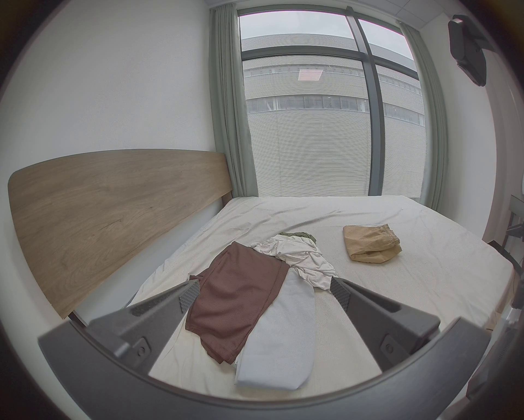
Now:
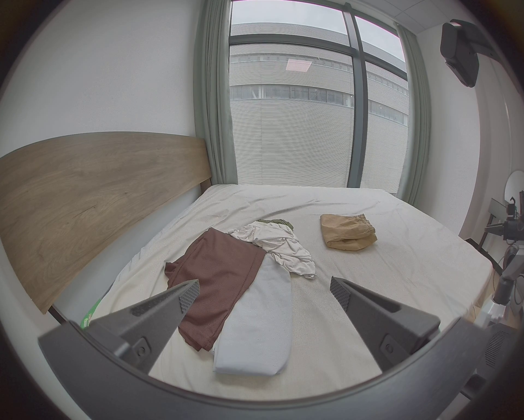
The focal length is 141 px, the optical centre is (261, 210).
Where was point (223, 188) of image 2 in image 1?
[244, 201]
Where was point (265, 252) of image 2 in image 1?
[289, 266]
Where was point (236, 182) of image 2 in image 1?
[256, 194]
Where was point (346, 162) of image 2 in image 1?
[366, 168]
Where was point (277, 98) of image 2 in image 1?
[293, 109]
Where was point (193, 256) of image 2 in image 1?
[217, 270]
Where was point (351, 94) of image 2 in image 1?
[365, 99]
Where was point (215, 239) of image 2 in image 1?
[238, 253]
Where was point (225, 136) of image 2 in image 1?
[244, 149]
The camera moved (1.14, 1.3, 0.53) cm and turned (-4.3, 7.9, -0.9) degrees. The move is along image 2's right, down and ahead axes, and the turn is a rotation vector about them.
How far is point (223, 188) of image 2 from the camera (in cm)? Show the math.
Match in image 1: (244, 201)
Lens distortion: small
Corrected for the turn = (244, 201) rotated by (4.3, -7.9, 0.9) degrees = (224, 189)
Shift in x = 224 - 223 = 1 px, too small to triangulate
Depth ≈ 124.3 cm
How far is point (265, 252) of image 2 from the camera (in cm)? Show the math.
Match in image 1: (289, 266)
Lens distortion: small
Corrected for the turn = (289, 266) rotated by (4.3, -7.9, 0.9) degrees = (268, 254)
Shift in x = 268 - 265 = 3 px, too small to triangulate
Depth ≈ 47.0 cm
